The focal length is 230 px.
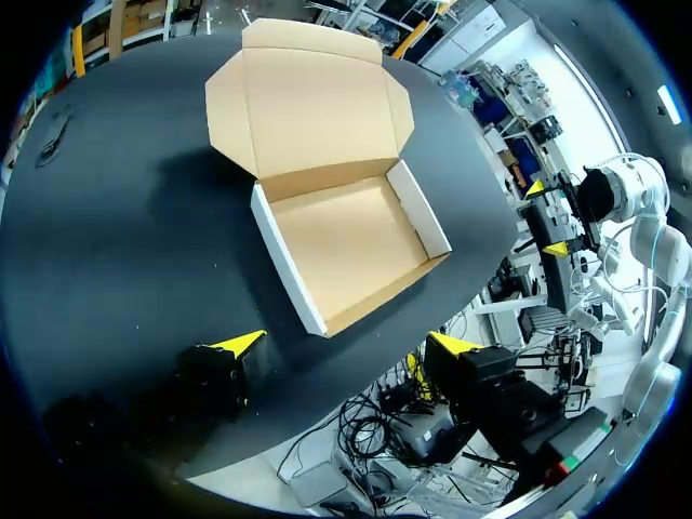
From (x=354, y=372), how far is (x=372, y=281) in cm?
10.1

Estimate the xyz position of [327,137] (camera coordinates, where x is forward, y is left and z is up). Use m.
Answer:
(0.207, 0.021, 0.116)

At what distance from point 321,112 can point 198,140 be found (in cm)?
14.6

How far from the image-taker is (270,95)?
161 mm

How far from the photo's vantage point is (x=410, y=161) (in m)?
0.35

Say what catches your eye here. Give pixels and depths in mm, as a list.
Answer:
- open box (353, 243): 251 mm

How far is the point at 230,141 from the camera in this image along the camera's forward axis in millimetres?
153

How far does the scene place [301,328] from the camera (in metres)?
0.20

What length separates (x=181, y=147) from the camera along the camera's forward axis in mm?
186

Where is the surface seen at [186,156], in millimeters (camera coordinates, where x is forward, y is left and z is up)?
(188, 177, 107)

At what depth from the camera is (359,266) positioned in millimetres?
247

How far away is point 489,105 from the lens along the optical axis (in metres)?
2.92

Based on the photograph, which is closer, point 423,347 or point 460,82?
point 423,347

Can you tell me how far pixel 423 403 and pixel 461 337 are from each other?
665mm

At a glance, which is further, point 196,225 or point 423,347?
point 423,347

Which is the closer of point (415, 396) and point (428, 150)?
point (428, 150)

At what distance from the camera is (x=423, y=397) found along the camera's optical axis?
1008mm

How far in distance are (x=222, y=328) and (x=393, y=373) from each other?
986mm
